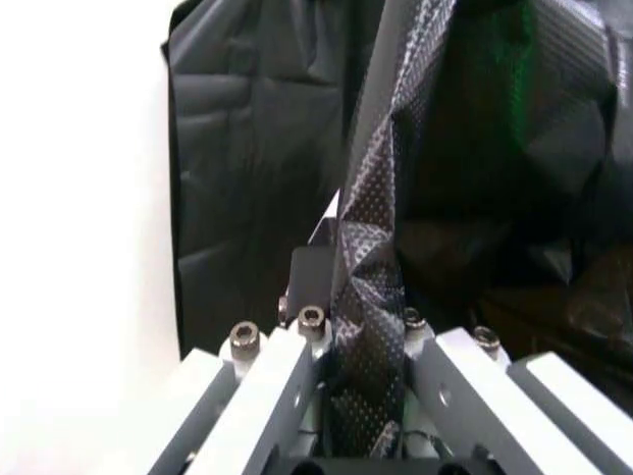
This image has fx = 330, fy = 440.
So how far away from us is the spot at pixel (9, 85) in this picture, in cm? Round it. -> Its depth is about 26 cm.
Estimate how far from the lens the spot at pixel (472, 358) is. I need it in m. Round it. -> Approximately 0.07 m.
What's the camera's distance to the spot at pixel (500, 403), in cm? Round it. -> That's 6 cm.
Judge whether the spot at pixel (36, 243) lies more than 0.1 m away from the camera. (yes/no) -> yes
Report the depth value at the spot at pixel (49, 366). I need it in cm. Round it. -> Depth: 33 cm.
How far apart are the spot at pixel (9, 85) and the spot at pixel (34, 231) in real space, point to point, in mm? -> I get 95 mm.
